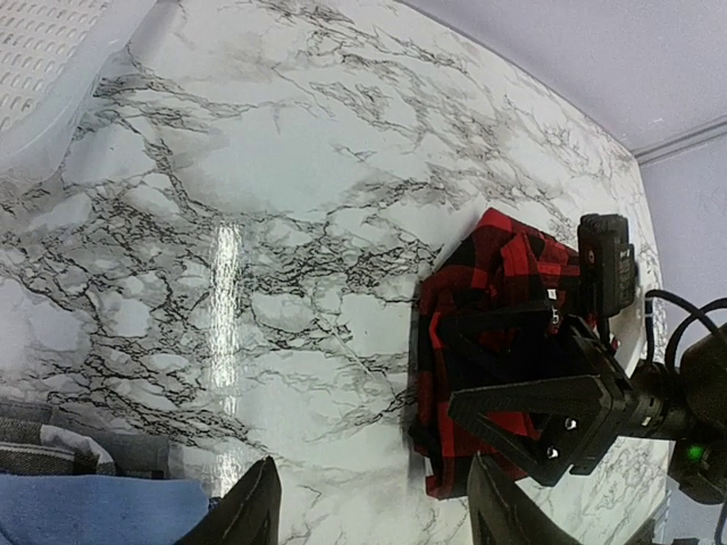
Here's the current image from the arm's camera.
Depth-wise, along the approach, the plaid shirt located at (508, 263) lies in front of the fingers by 18.7 cm.
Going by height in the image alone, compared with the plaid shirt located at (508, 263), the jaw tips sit lower.
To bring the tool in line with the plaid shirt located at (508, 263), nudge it right.
